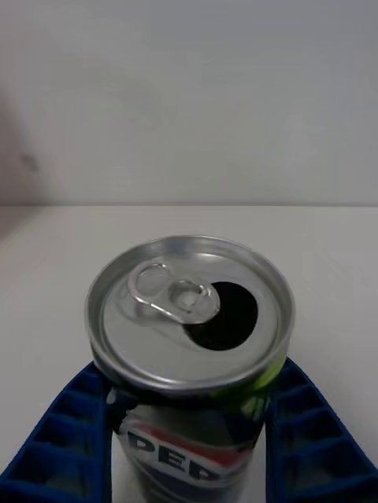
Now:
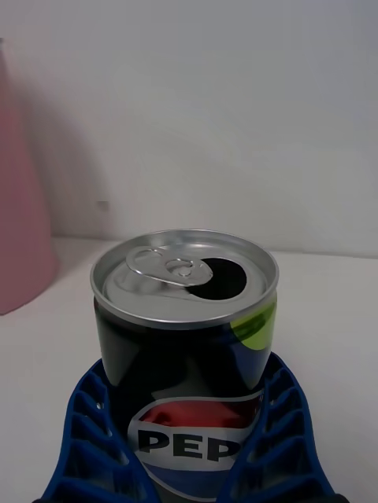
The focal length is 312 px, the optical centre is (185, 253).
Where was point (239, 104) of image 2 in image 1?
[180, 20]
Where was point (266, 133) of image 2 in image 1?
[215, 59]
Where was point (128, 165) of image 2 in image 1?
[52, 109]
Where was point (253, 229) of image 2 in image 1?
[208, 182]
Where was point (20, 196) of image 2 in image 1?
out of view
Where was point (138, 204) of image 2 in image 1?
[71, 160]
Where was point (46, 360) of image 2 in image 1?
out of view
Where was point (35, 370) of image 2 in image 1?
out of view
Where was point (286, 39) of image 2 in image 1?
out of view
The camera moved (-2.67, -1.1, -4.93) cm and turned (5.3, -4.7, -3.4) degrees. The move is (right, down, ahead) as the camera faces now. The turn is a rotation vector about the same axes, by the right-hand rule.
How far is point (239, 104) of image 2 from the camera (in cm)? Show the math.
Match in image 1: (180, 20)
Lens distortion: too large to triangulate
Depth by eye ≈ 29.6 cm
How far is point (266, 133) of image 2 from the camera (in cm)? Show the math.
Match in image 1: (215, 59)
Lens distortion: too large to triangulate
Depth by eye ≈ 30.5 cm
